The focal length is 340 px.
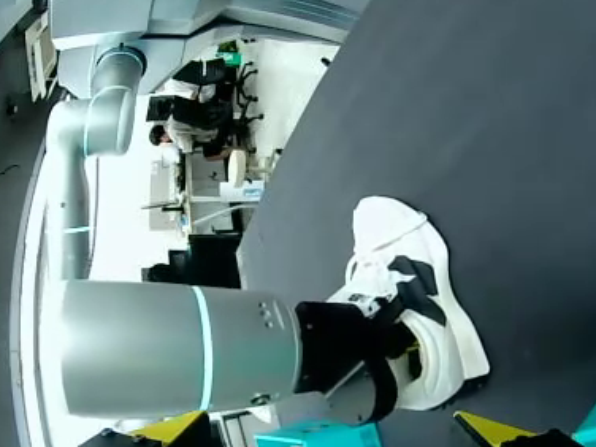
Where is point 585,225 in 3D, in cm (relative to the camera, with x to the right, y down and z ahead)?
(25.5, -1.4, 22.0)

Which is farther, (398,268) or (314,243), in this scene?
(314,243)

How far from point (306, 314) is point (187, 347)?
115 millimetres

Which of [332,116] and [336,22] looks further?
[336,22]

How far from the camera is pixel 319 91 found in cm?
68.6

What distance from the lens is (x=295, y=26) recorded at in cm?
84.0

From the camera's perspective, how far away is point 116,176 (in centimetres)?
368.7

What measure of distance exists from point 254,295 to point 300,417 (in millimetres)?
706

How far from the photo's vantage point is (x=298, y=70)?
2743 mm

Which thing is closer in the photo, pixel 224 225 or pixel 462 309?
pixel 462 309

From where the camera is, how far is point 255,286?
1.088 m

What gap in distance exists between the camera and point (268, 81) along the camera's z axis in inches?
135.32

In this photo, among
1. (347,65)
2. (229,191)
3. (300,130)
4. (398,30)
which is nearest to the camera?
(398,30)

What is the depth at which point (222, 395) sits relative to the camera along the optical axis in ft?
0.661

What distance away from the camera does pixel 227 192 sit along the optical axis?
3.154 meters

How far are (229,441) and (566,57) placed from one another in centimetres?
296.0

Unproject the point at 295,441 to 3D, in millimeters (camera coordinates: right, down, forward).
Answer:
(-11, 357, 470)

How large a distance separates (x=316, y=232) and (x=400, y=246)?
31.0 centimetres

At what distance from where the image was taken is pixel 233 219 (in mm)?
3730

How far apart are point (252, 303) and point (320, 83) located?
1.897 ft

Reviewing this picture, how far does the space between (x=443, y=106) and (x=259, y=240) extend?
75.3 cm

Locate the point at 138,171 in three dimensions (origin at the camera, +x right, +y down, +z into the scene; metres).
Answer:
(-1.973, -0.714, 3.826)

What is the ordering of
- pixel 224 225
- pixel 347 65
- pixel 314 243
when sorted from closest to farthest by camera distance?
1. pixel 347 65
2. pixel 314 243
3. pixel 224 225
